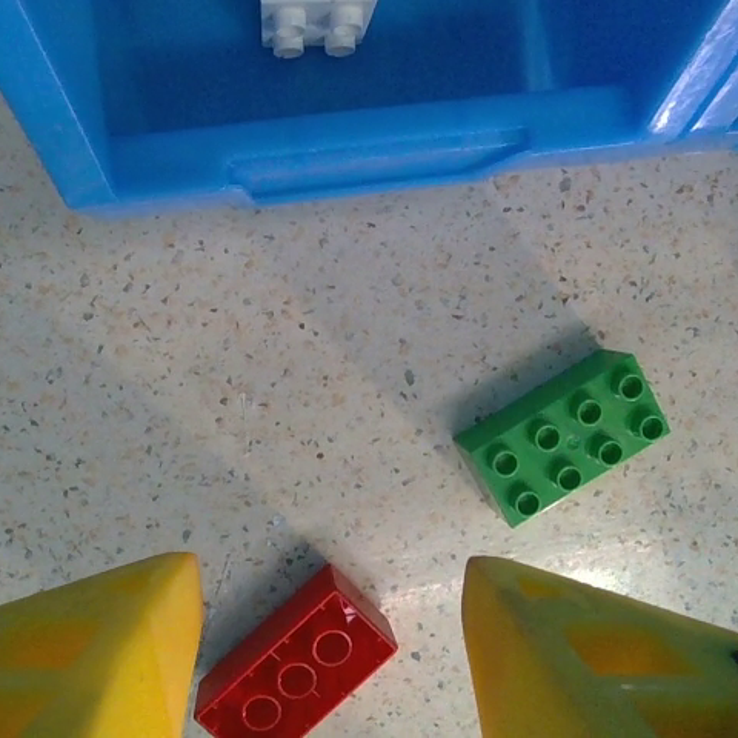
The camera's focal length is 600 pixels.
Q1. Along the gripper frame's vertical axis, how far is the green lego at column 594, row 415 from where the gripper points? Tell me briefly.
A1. It's 3.0cm down.

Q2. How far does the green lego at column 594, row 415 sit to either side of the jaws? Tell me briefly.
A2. Approximately 8.6cm right.

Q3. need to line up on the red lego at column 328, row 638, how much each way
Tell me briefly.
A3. Adjust 0.1cm left and 9.5cm down.

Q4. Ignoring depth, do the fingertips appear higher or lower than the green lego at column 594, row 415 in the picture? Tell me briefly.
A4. In the picture, the fingertips appear lower than the green lego at column 594, row 415.

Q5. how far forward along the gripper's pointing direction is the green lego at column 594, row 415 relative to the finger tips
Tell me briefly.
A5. Close to 10.1cm.

